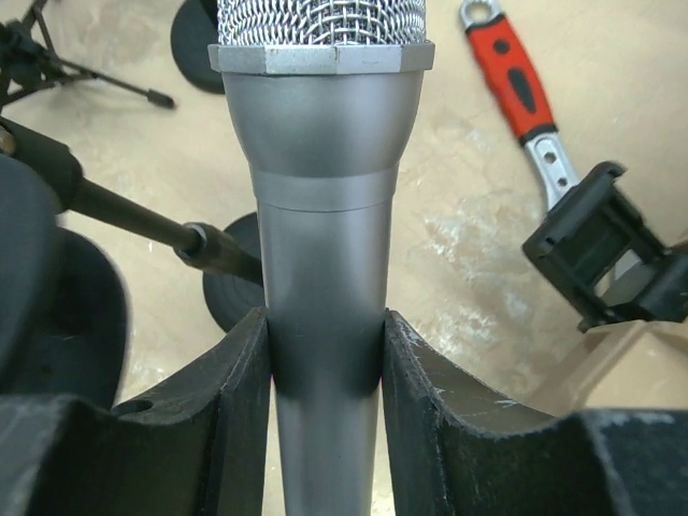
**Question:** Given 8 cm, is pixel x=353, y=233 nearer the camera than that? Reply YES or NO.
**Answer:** NO

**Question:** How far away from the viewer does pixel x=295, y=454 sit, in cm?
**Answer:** 14.2

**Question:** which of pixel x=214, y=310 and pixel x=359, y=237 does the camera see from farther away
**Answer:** pixel x=214, y=310

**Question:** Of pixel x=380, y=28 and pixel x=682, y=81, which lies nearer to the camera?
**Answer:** pixel x=380, y=28

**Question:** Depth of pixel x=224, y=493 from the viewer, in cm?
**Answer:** 7.4

